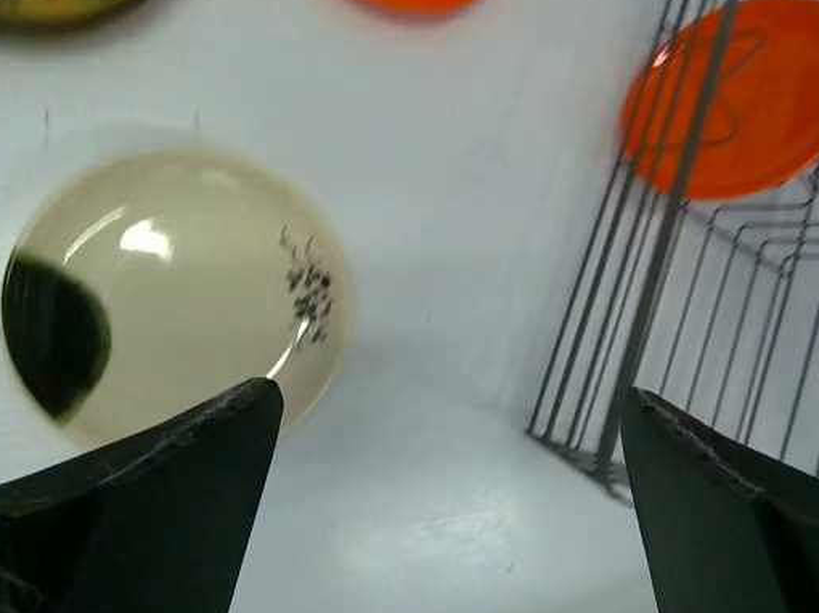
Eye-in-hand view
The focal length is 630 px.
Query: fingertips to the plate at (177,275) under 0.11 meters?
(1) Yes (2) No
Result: (2)
